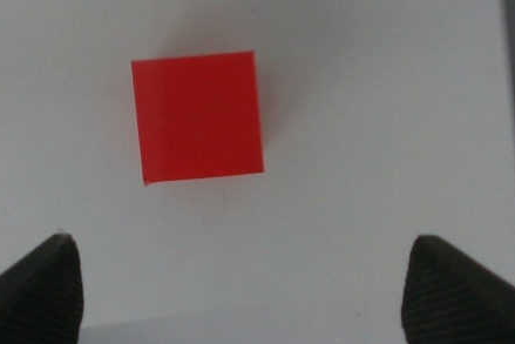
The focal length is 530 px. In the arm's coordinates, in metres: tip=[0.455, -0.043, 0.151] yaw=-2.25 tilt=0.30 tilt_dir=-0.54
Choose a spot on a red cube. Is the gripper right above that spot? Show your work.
Red cube: at (197, 116)
Spot straight below the gripper: (240, 180)
Gap right in the picture ≈ -0.019 m
Gap up in the picture ≈ 0.033 m
Picture right, in the arm's axes = (cos(yaw), sin(yaw)) = (cos(-2.25), sin(-2.25)) = (-0.628, -0.778)
Picture up, in the arm's axes = (-sin(yaw), cos(yaw)) = (0.778, -0.628)
Move = gap right × picture right + gap up × picture up = -0.019 × (-0.628, -0.778) + 0.033 × (0.778, -0.628) = (0.038, -0.006) m
New position = tip + move = (0.455, -0.043) + (0.038, -0.006) = (0.493, -0.049) m
Distance to move = √(0.038² + (-0.006)²) = 0.038 m
Lined up (within 0.02 m)? 0.038 ≥ 0.02, so no
